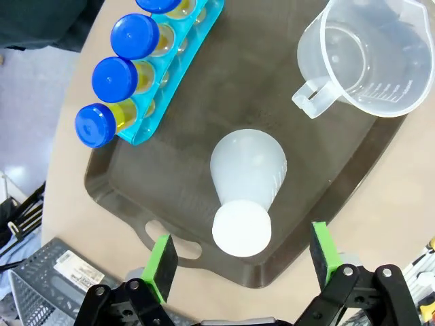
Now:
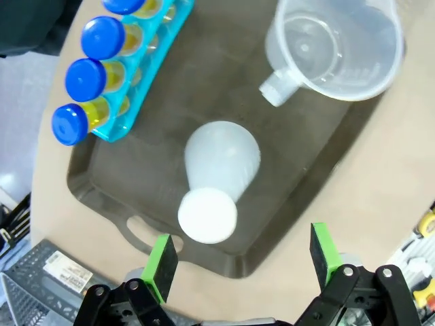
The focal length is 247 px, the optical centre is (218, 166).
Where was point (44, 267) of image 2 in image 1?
[54, 267]
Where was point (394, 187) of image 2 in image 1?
[413, 202]
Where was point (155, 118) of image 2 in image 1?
[181, 122]
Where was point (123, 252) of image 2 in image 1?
[137, 256]
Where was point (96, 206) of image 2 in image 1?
[113, 209]
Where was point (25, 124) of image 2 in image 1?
[39, 120]
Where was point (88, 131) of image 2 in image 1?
[115, 133]
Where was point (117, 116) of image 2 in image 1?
[143, 119]
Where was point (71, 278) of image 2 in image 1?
[82, 278]
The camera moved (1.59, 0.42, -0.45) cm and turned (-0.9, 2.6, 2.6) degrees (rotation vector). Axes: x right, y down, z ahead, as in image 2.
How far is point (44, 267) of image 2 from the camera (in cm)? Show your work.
Same point in image 1: (54, 267)
Lens distortion: too large to triangulate
Depth ≈ 32.7 cm
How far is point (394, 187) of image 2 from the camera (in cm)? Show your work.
Same point in image 1: (413, 202)
Lens distortion: too large to triangulate
Depth ≈ 28.7 cm
